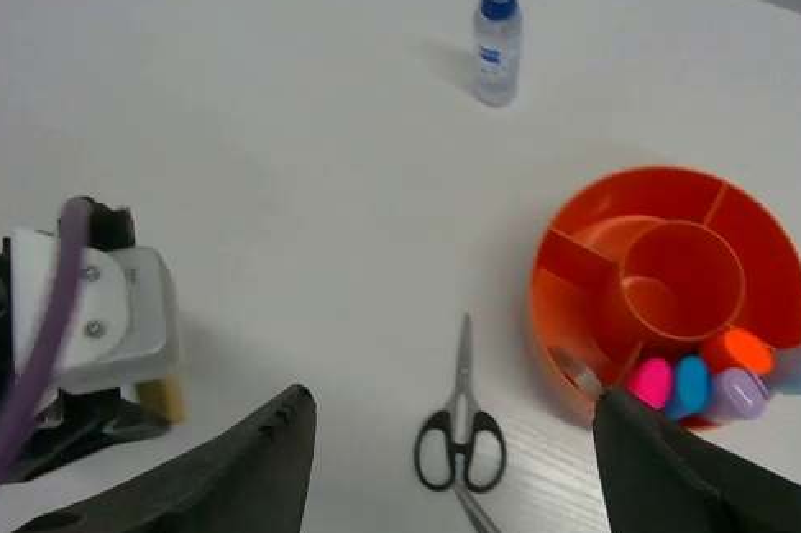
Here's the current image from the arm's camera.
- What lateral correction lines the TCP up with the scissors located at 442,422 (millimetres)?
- The sideways correction needed to align the end effector with the scissors located at 442,422 is 10 millimetres to the left.
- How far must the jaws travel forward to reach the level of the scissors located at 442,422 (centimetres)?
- The approach-axis offset between the TCP and the scissors located at 442,422 is 13.8 centimetres.
